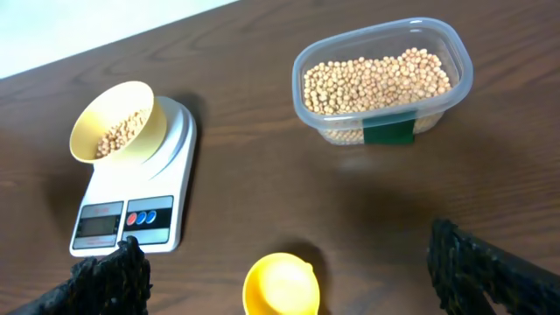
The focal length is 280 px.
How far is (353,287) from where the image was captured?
24.8 cm

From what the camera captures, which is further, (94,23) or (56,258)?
(94,23)

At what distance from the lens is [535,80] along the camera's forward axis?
0.959 feet

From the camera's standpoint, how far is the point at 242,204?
1.061 feet

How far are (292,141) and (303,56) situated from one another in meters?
0.099

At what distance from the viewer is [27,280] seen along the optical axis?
0.362 metres

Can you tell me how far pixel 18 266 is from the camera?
1.244ft

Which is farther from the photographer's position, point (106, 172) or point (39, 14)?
point (39, 14)

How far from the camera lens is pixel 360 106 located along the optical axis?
0.909 ft

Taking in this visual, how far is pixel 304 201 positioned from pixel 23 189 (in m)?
0.475

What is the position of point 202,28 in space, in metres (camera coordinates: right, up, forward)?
(-0.145, 0.249, 0.551)

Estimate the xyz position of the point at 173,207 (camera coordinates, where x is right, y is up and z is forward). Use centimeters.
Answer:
(-11.9, -6.0, 32.6)

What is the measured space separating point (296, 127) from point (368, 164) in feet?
0.335

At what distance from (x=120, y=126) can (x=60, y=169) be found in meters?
0.173

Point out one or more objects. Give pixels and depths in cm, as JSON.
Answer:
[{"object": "bowl", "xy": [112, 122], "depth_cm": 38.6}, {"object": "tub", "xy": [382, 83], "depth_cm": 29.5}, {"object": "scale", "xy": [145, 188], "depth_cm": 34.9}, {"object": "spoon", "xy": [280, 284], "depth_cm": 25.0}]

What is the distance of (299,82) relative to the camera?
0.960ft

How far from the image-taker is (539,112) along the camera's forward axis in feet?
0.902

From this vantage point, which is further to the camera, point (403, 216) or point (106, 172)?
point (106, 172)
